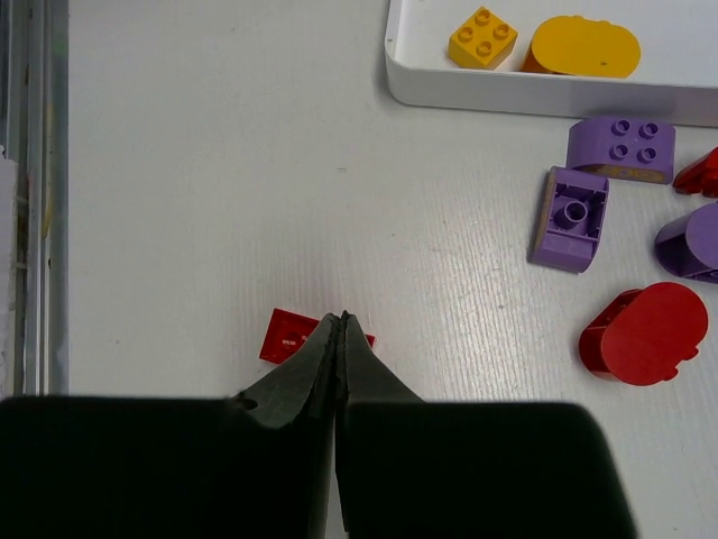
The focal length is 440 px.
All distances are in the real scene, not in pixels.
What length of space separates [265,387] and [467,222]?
0.745ft

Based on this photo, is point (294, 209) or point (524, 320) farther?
point (294, 209)

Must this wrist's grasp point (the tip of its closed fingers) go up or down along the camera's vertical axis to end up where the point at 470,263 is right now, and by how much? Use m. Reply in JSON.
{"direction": "up", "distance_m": 0.025}

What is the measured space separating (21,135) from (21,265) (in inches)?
4.11

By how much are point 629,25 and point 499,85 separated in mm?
115

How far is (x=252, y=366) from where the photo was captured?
0.285 meters

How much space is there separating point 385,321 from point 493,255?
81 mm

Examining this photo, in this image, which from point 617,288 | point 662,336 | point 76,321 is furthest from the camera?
point 76,321

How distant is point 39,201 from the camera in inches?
12.78

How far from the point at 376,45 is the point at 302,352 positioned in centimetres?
28.0

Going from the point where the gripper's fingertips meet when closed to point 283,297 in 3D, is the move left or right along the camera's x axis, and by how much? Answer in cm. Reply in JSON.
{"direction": "left", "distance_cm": 4.4}

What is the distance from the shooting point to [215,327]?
0.292 meters

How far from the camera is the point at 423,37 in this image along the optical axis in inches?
12.18

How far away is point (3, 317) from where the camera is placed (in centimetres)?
30.2

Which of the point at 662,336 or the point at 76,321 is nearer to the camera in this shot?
the point at 662,336

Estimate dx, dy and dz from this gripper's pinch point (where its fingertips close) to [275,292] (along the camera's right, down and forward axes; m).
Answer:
(-0.049, -0.006, 0.142)

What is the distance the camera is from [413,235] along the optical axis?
0.289m

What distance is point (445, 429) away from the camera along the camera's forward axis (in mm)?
32

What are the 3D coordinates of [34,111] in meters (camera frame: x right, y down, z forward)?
(-0.255, -0.129, 0.341)

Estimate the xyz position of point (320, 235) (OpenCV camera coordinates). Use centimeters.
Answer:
(-2.6, -2.7, 29.5)

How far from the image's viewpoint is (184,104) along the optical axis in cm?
32.3

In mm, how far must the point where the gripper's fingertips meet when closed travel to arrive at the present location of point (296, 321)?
121

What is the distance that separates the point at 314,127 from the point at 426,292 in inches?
5.50

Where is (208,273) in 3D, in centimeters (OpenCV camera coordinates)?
(-10.3, -0.2, 29.9)

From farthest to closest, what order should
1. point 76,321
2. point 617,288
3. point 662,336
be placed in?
1. point 76,321
2. point 617,288
3. point 662,336

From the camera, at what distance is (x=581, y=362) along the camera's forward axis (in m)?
0.265
